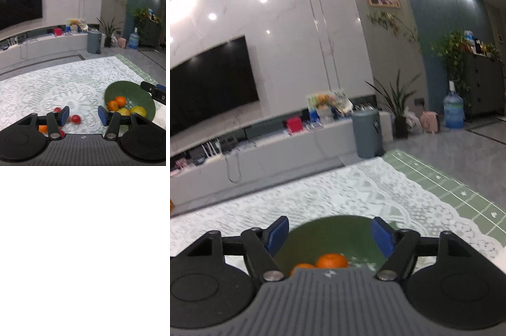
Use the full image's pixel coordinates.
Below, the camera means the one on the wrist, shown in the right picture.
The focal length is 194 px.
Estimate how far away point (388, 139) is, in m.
1.91
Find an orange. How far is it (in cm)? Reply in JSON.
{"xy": [332, 260], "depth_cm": 26.5}
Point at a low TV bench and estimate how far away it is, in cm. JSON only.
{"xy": [256, 157], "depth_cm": 166.4}
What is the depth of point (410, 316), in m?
0.04
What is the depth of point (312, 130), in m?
1.73
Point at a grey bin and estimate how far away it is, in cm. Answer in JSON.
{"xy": [367, 134], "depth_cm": 159.9}
